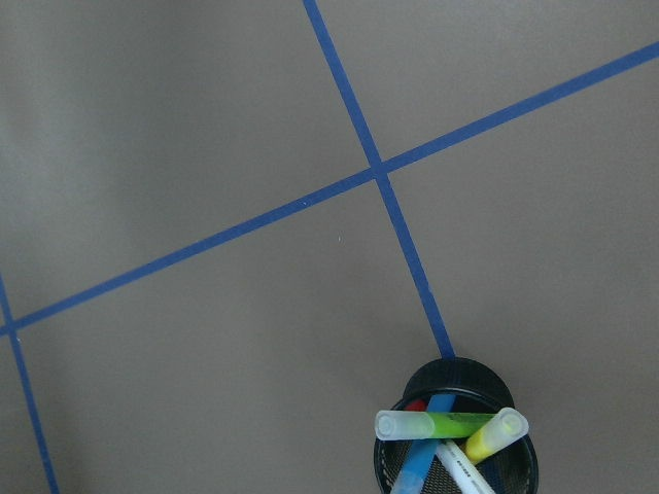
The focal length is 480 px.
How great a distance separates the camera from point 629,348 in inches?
12.99

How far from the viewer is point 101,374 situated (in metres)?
0.45

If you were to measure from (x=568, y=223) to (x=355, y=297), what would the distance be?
0.17 m

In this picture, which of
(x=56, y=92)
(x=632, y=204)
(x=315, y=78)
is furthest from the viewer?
(x=56, y=92)

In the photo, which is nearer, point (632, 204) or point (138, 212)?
point (632, 204)

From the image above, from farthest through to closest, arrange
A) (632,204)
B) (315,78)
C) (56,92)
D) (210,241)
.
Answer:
1. (56,92)
2. (210,241)
3. (315,78)
4. (632,204)

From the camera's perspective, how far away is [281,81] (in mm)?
406

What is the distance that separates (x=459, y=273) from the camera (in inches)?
14.26

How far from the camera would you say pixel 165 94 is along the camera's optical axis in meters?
0.44

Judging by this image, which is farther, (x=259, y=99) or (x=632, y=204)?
(x=259, y=99)

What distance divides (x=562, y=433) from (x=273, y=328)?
9.20 inches

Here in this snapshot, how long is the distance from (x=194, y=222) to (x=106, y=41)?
20.2 cm

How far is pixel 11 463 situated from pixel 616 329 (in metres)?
0.57

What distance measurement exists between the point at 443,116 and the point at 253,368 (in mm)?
260

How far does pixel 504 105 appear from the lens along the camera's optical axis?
355 millimetres

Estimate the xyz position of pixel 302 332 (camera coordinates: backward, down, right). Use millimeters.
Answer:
(-397, 73, -23)

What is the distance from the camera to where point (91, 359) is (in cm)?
45.5

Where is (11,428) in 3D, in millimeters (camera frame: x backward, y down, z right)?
(-481, 187, -324)

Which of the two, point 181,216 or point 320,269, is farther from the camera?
point 181,216

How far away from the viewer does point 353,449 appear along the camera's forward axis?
0.38 meters

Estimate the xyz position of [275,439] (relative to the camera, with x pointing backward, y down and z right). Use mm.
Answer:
(-401, 164, -46)

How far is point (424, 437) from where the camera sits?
282 millimetres

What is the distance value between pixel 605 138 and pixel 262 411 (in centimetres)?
34.1
